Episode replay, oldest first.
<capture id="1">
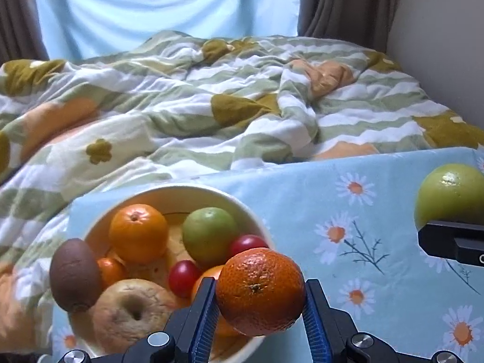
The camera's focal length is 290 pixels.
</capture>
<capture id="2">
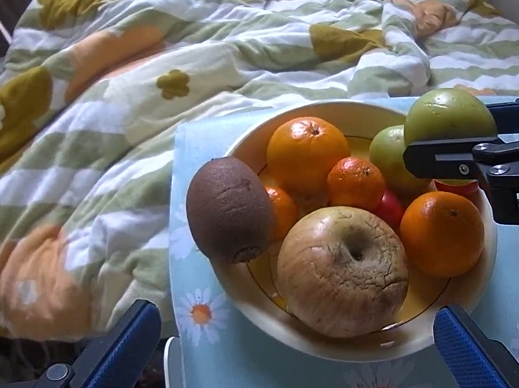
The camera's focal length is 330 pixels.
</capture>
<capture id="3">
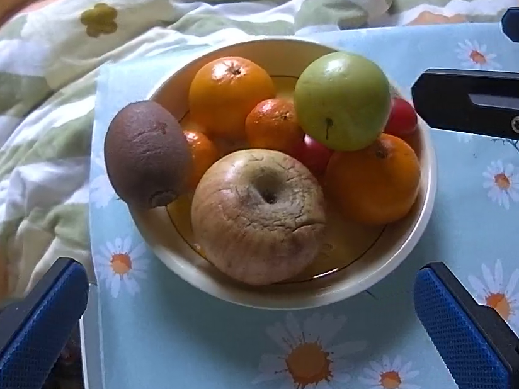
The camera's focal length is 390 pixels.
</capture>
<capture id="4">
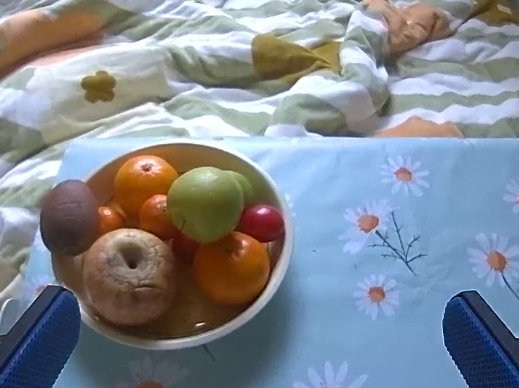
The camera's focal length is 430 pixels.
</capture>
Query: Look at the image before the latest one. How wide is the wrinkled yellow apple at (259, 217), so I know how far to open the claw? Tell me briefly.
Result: Somewhere near 2.6 inches.
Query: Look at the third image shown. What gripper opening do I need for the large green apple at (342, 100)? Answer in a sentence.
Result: It's about 2.1 inches across.
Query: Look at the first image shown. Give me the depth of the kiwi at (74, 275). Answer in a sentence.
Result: I'd estimate 7.5 inches.
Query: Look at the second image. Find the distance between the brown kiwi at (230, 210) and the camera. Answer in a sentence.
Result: The depth is 6.6 inches.
